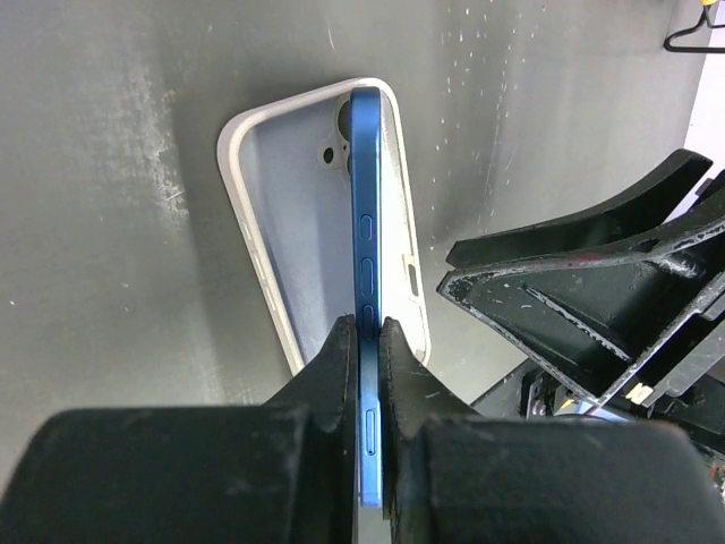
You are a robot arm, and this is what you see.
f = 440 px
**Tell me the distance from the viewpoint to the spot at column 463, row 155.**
Maybe 9.2 inches.

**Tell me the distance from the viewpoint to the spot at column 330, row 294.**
Maybe 7.7 inches.

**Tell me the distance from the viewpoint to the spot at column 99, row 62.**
Maybe 4.6 inches.

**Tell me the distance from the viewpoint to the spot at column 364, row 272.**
Maybe 4.8 inches.

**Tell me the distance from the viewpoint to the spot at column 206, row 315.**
Maybe 6.2 inches.

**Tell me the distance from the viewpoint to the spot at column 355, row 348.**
Maybe 4.6 inches.

